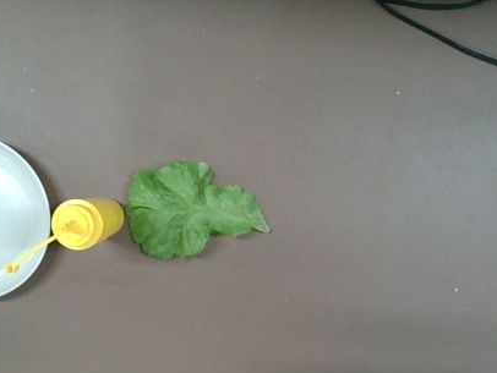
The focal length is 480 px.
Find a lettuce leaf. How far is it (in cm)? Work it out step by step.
Pixel: (176, 209)
Edges: (130, 225), (243, 189)
Apparent size = √((243 − 130)² + (225 − 189)²) = 119 px
Real size ≈ 14.2 cm
Distance from the camera = focal length × real size ÷ apparent size = 480 × 14.2 ÷ 119 = 57.3 cm
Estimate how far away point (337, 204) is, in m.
0.570
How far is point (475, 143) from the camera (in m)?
0.558
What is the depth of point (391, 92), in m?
0.553
